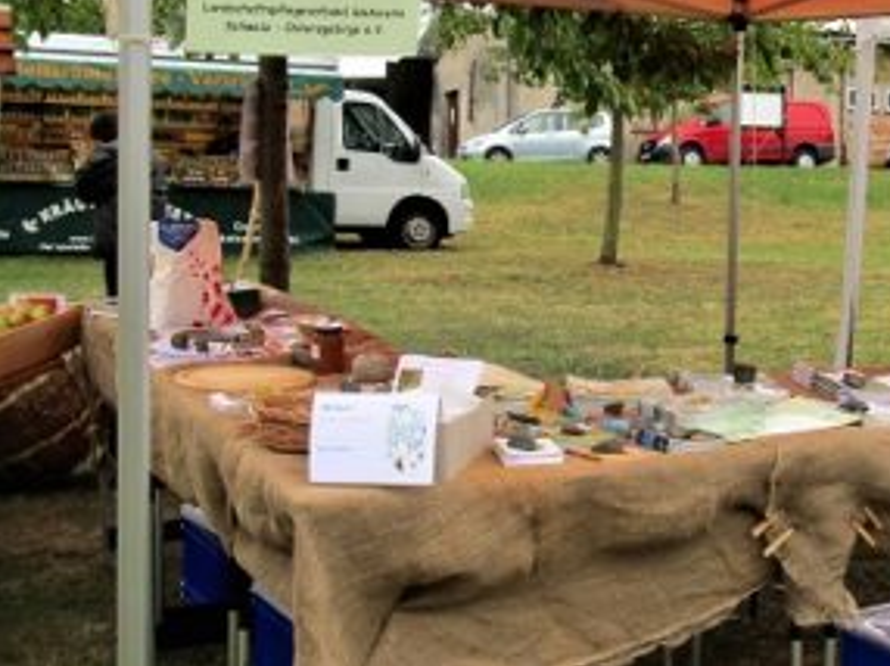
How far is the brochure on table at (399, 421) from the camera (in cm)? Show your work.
Endpoints: (307, 422), (493, 422)
Actual size ≈ 33.6 cm
Size in the image = 493 - 307 = 186 px
Focal length ≈ 1390 px
Distance = focal length · actual size / size in the image = 1390 · 33.6 / 186 = 251.1 cm
